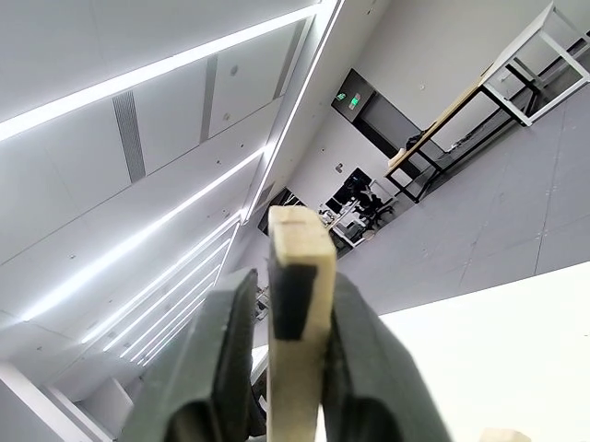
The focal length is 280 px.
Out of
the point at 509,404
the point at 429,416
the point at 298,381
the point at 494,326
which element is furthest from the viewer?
the point at 494,326

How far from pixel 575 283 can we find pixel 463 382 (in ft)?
0.657

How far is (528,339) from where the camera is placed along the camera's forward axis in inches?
14.44

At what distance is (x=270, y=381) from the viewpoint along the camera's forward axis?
0.250ft

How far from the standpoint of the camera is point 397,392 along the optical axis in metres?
0.055

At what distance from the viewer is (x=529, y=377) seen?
1.077 feet

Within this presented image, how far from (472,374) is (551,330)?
115 millimetres

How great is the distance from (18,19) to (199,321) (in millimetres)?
2018

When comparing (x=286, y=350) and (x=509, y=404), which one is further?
(x=509, y=404)

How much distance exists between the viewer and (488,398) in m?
0.352

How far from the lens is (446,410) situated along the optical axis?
0.391m

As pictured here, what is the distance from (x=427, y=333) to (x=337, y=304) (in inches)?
22.04

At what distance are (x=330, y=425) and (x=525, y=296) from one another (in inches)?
19.52

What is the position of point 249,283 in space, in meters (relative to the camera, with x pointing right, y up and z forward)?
(-0.013, -0.012, 0.086)

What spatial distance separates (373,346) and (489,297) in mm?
537

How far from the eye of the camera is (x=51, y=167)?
1881 millimetres

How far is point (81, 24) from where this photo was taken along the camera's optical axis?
4.798ft

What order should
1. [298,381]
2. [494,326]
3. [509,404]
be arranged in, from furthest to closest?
[494,326] > [509,404] > [298,381]

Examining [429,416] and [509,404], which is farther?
[509,404]

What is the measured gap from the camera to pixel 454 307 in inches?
21.19

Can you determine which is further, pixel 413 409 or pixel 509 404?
pixel 509 404

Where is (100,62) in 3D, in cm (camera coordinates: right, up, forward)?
(-113.9, 108.6, 166.2)

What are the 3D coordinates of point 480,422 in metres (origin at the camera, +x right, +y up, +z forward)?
(0.229, -0.217, 0.337)
